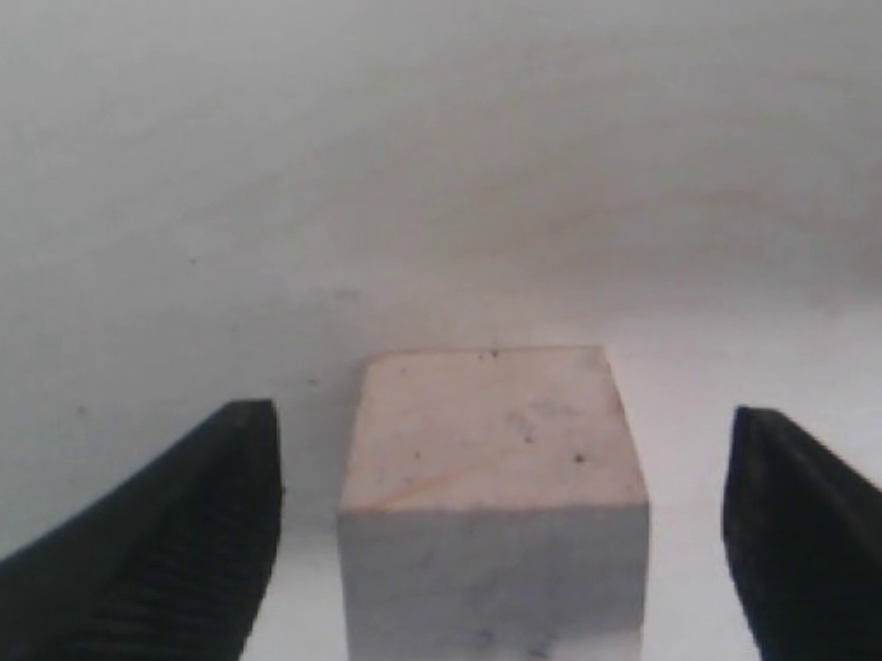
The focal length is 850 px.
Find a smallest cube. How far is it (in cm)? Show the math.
Pixel: (494, 517)
Edge pixels: (340, 521), (648, 521)
Apparent size = 648 - 340 = 308 px
Real size ≈ 3.9 cm
Depth = focal length · real size / apparent size = 850 · 3.9 / 308 = 10.8 cm
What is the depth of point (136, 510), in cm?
8.5
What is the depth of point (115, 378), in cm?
14.1
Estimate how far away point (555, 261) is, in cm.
13.8
